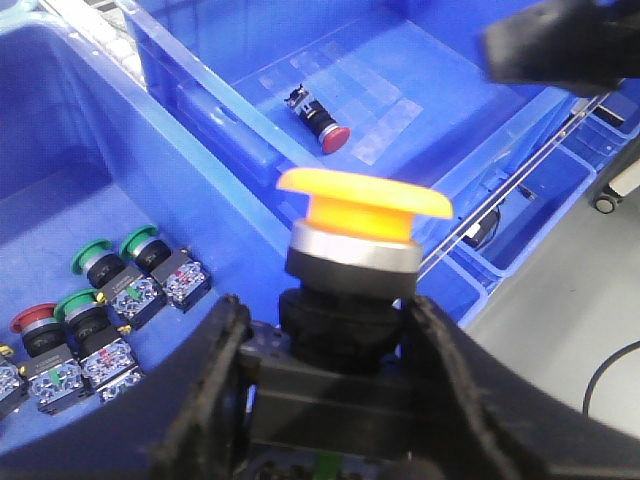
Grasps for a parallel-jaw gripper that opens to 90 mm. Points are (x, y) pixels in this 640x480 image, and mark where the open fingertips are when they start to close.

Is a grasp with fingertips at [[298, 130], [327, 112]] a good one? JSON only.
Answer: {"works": true}

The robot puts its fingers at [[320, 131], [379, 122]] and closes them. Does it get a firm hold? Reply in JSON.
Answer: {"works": false, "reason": "finger_hits_object"}

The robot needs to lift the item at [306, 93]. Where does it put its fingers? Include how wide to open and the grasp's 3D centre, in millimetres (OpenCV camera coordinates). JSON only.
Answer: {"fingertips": [[294, 137], [330, 105]], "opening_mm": 71, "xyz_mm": [-9, -113, 572]}

